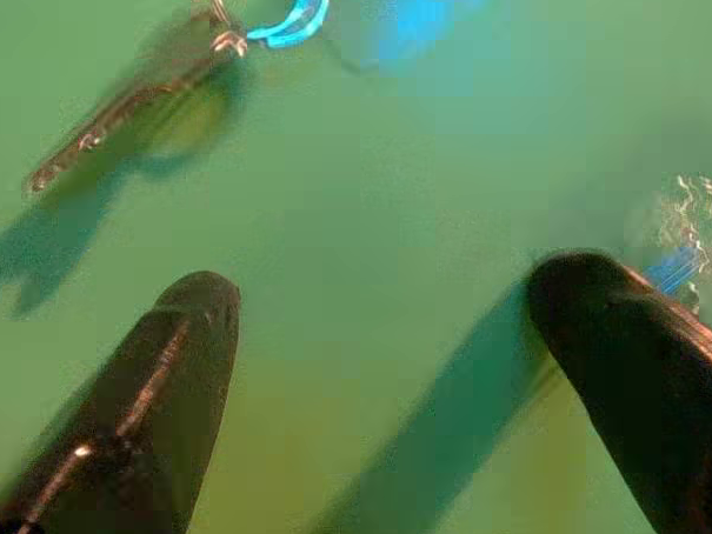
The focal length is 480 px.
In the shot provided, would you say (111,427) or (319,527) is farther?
(319,527)

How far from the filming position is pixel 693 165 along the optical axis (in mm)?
103

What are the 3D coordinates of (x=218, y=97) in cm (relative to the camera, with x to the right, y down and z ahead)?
(-3.0, -3.7, 10.3)

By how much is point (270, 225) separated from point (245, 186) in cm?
1.0

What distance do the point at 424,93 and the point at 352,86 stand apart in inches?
0.63

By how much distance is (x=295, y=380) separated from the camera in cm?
10.3

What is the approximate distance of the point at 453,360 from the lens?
0.102 meters

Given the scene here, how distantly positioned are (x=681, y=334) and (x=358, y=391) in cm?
6.1

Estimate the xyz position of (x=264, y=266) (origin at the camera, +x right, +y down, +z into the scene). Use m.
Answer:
(-0.020, 0.000, 0.105)

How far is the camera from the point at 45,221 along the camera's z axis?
103 mm

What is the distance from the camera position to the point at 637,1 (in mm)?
105

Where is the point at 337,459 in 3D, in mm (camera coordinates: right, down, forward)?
(-4, 41, 102)

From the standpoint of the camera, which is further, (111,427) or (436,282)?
(436,282)

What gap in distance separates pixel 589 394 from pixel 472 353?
0.025m

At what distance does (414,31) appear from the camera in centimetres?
10.4

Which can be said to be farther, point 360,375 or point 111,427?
point 360,375

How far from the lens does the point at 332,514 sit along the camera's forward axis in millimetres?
102

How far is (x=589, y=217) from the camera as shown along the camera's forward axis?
0.340 feet

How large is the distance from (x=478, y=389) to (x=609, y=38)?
83 mm

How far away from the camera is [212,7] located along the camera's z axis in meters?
0.101

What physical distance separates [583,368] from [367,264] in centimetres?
4.6
